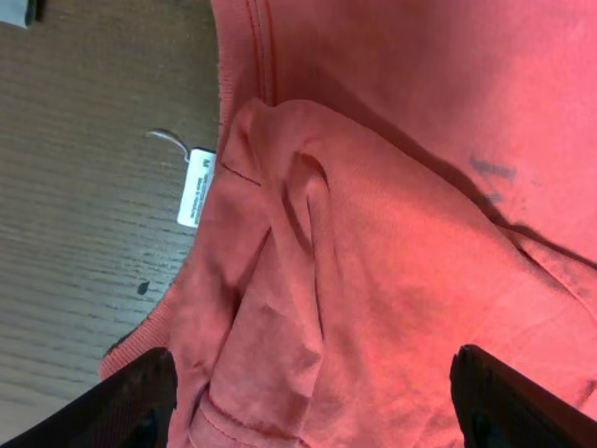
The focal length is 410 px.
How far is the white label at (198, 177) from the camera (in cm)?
17.0
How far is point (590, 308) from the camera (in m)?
0.191
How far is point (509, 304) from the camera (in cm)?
18.6
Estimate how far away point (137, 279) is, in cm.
17.3
